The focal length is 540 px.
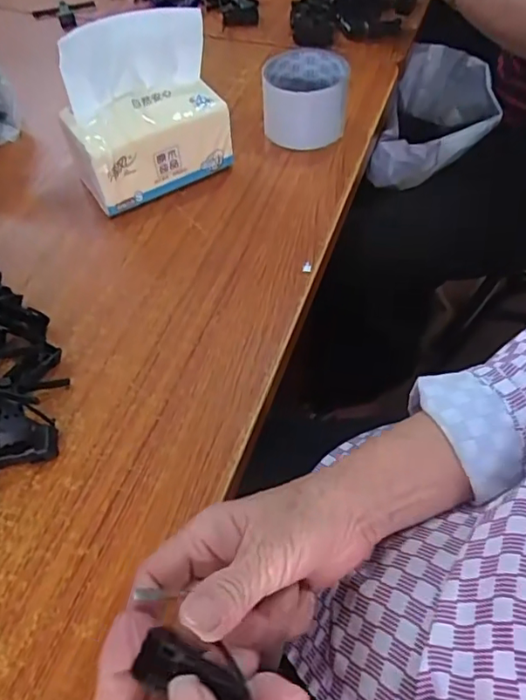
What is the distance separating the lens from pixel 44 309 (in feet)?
1.398

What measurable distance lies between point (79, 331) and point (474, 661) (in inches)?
13.06

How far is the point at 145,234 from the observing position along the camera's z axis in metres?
0.477

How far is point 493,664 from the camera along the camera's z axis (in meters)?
0.228

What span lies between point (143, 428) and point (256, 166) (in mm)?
297

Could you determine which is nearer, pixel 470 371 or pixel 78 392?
pixel 470 371

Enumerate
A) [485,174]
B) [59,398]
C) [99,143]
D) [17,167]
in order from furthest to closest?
[485,174], [17,167], [99,143], [59,398]

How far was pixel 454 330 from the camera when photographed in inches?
36.13

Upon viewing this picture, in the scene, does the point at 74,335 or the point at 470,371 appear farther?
the point at 74,335

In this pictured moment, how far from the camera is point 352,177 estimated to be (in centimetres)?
51.4

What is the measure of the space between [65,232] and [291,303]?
22.1 centimetres

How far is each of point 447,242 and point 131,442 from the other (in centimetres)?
53.3

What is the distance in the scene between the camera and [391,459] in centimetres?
29.9

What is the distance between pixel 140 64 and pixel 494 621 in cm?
46.5

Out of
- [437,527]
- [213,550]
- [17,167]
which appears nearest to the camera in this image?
[213,550]

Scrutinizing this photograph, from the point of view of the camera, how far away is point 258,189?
1.667 feet

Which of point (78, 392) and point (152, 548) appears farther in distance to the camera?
point (78, 392)

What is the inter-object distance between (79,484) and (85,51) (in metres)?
0.346

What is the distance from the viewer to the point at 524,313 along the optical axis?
862 mm

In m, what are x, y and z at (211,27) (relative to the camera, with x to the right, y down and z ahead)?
(-0.067, -0.418, 0.683)

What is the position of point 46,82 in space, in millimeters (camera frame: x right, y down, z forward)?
(-237, -293, 575)

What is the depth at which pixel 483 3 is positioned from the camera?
53.2 cm

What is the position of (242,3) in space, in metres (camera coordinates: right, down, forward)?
(-0.028, -0.464, 0.705)
